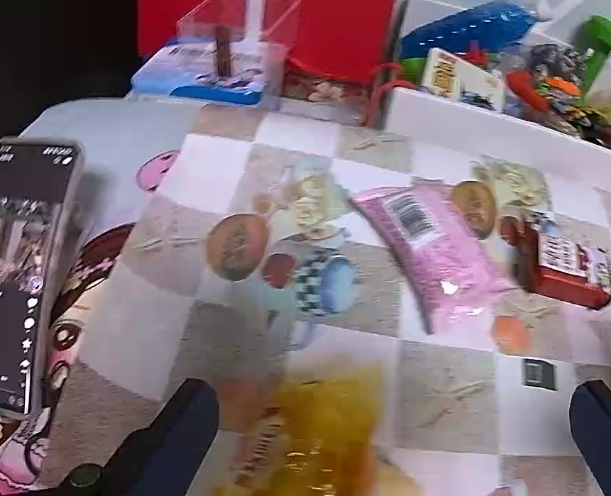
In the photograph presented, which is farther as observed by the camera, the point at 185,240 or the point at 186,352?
the point at 185,240

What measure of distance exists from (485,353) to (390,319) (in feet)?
0.204

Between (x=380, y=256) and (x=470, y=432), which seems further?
(x=380, y=256)

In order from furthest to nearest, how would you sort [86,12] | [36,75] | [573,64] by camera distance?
[573,64] > [86,12] > [36,75]

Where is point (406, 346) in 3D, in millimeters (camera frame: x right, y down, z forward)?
(58, 57, 242)

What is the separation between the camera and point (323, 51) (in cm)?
44.7

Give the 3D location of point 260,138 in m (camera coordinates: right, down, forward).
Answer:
(-0.036, -0.083, 0.324)

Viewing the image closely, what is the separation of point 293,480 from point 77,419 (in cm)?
10.7

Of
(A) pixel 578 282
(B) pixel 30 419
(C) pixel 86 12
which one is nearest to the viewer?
(B) pixel 30 419

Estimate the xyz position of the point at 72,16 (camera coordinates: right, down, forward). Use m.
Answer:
(-0.255, -0.235, 0.361)

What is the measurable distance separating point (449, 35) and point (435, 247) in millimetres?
404

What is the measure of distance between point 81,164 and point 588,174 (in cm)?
42.4

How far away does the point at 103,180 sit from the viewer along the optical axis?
0.309 m

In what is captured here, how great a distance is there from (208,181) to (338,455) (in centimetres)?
21.1

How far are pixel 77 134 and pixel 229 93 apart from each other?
146 mm

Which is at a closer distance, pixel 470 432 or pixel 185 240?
pixel 470 432

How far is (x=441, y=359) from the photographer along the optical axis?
0.238 meters

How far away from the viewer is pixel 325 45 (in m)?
0.441

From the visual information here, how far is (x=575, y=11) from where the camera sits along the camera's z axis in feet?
1.601

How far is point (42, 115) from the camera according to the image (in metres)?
0.365

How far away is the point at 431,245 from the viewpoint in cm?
24.8

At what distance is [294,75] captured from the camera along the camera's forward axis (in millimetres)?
491

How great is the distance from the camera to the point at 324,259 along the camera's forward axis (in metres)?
0.277
